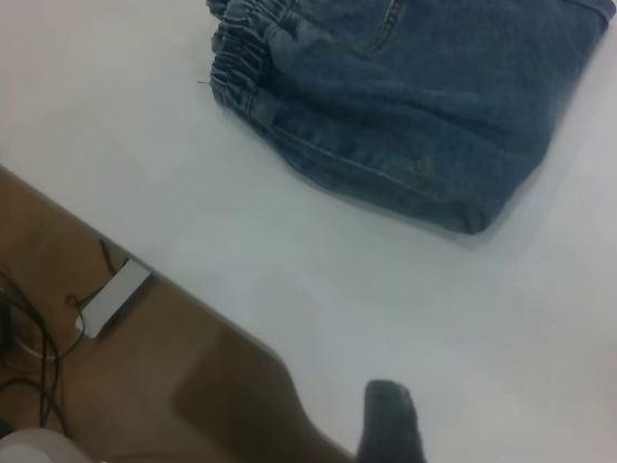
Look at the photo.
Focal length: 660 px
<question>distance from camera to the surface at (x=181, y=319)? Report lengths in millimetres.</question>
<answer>~1348 millimetres</answer>
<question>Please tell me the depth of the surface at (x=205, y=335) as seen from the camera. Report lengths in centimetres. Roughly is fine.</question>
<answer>~132 centimetres</answer>
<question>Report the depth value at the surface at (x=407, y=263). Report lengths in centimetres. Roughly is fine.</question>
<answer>~45 centimetres</answer>
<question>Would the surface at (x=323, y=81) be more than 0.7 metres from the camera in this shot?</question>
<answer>No</answer>
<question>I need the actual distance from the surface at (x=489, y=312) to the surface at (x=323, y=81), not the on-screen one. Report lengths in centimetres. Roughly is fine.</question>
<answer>~19 centimetres</answer>
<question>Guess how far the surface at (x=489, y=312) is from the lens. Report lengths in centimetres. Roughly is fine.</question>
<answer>~43 centimetres</answer>
